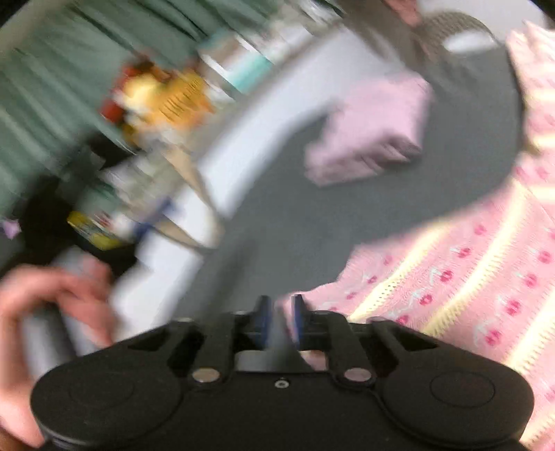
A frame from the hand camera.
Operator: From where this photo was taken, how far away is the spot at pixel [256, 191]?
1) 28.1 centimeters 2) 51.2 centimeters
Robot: 2
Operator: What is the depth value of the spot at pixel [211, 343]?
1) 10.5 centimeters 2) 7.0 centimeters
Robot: 2
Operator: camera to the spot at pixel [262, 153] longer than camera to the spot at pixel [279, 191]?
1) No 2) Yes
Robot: 2
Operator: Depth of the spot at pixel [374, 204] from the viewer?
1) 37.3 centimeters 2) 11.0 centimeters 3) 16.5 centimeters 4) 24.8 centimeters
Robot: 4
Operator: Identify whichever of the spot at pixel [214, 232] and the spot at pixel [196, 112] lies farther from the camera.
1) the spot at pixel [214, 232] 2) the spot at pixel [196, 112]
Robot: 2
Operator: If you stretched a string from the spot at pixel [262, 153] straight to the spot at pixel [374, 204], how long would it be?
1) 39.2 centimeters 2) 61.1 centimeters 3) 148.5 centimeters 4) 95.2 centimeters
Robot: 1
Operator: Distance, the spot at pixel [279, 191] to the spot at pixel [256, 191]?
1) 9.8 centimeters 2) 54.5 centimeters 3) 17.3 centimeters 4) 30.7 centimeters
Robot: 1
